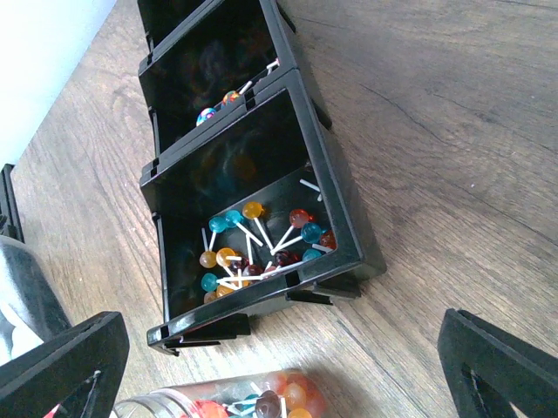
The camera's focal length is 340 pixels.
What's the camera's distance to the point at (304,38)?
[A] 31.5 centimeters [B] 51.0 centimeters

A

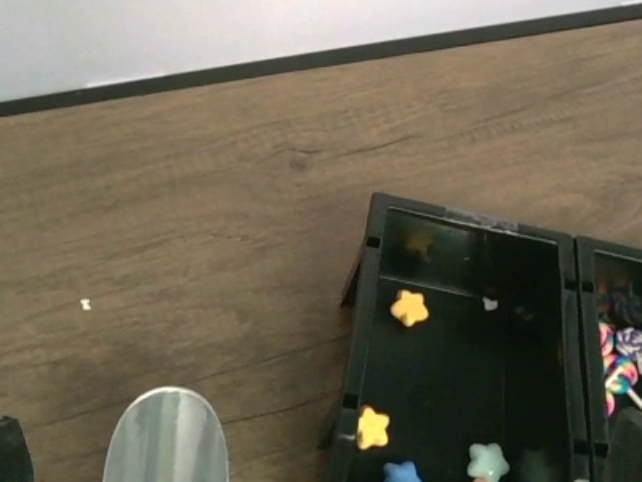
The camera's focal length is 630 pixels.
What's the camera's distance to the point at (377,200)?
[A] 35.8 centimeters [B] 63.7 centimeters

A

